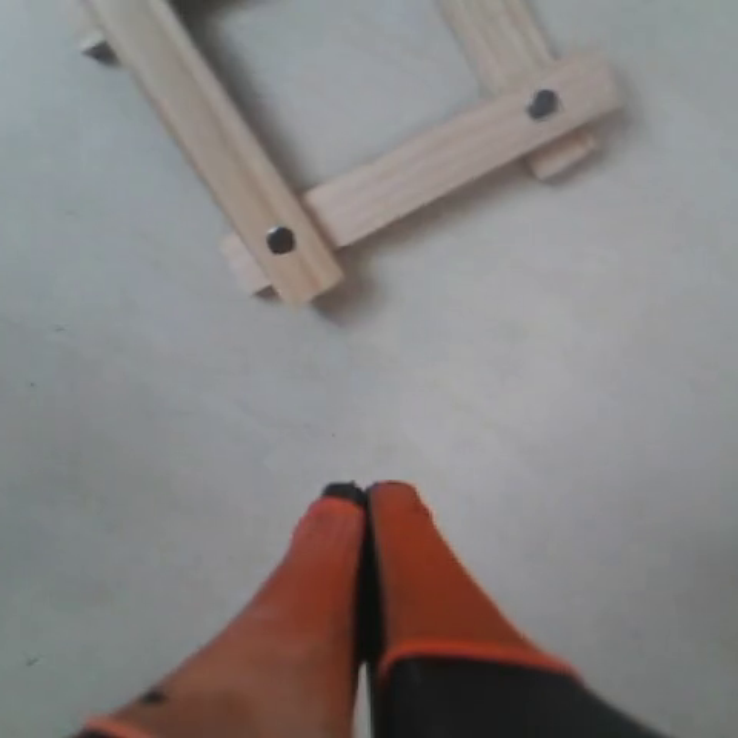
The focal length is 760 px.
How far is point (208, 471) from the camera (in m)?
0.227
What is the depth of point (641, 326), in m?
0.222
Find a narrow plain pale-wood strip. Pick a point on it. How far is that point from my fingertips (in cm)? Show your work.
Where the fingertips would meet: pixel (369, 538), depth ≈ 12.0 cm
Narrow plain pale-wood strip: pixel (148, 37), depth ≈ 19.0 cm
Ahead = object depth − fingertip depth = 19.0 − 12.0 = 7.0 cm
Right of the fingertips ≈ -5.5 cm
Down from the fingertips ≈ -10.7 cm
Distance = √(ahead² + right² + down²) = √(7.0² + (-5.5)² + (-10.7)²) = 13.9 cm
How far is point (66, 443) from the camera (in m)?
0.225
